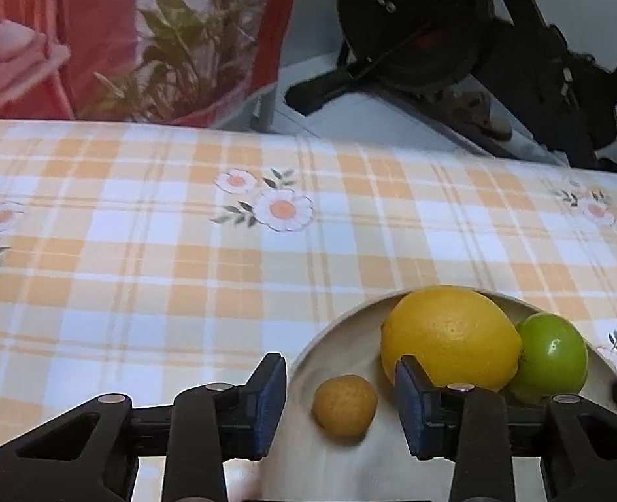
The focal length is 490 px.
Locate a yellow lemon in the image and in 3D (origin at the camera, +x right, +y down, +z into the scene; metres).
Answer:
(449, 338), at (0.058, 0.036, 0.193)

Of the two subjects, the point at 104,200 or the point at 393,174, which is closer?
the point at 104,200

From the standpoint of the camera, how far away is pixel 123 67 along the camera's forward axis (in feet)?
2.000

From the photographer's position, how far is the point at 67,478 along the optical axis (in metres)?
0.063

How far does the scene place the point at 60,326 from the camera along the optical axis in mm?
226

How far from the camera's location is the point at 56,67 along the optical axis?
50.5 cm

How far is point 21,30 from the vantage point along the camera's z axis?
42.9cm

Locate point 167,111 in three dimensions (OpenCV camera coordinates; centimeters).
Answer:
(-22.6, -22.1, 73.6)

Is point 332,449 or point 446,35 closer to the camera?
point 332,449

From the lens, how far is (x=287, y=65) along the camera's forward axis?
1.436 meters

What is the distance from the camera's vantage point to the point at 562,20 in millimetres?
1125

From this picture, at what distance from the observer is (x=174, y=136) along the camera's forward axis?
0.349 m

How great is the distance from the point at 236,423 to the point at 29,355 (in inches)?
6.58

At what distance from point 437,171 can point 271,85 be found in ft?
2.339

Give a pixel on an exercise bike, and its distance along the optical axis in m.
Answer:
(479, 23), 1.052 m

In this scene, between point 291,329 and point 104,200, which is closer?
point 291,329

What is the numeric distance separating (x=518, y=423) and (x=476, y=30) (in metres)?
1.194

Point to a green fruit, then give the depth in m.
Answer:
[553,355], 0.206 m

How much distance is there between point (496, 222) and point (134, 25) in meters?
0.528

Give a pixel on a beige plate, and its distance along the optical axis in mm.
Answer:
(329, 351), 217 mm

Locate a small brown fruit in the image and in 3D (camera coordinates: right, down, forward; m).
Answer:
(346, 406), at (0.015, 0.065, 0.196)

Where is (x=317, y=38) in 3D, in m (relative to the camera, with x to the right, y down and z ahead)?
(0.024, -0.670, 1.444)
